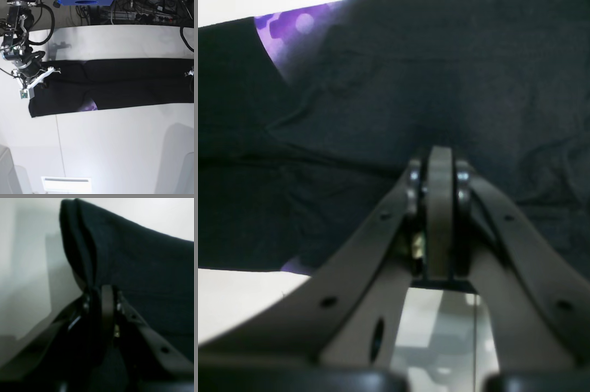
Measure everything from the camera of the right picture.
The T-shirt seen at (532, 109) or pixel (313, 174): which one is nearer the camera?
The T-shirt seen at (532, 109)

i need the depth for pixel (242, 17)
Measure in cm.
23.3cm

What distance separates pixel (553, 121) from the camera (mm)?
164mm

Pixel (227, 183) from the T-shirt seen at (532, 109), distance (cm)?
21.1cm

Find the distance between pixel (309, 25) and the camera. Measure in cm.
21.5cm

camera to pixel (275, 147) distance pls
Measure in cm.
21.3cm

